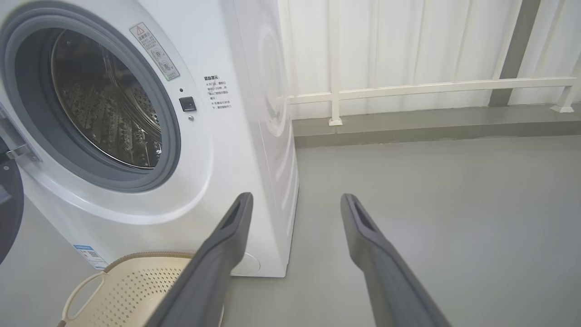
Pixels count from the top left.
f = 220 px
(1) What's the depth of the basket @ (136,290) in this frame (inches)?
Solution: 21.1
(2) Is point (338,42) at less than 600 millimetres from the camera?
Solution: No
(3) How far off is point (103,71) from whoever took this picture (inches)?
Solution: 20.3
